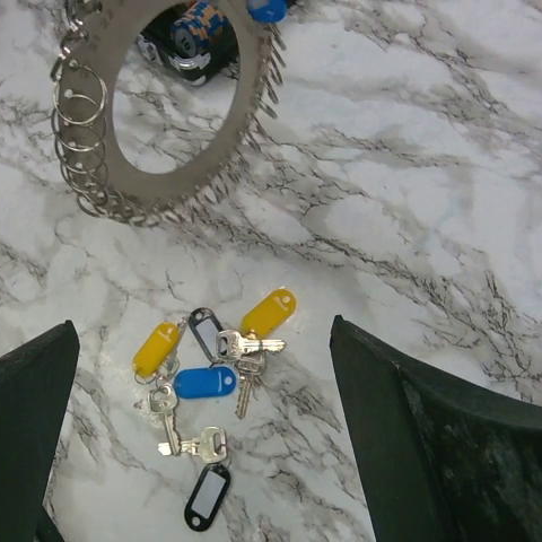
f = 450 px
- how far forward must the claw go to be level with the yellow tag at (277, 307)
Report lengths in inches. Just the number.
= 4.7
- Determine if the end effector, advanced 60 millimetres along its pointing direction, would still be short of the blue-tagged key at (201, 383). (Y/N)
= Y.
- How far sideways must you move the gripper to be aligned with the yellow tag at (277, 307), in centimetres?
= 5.0 right
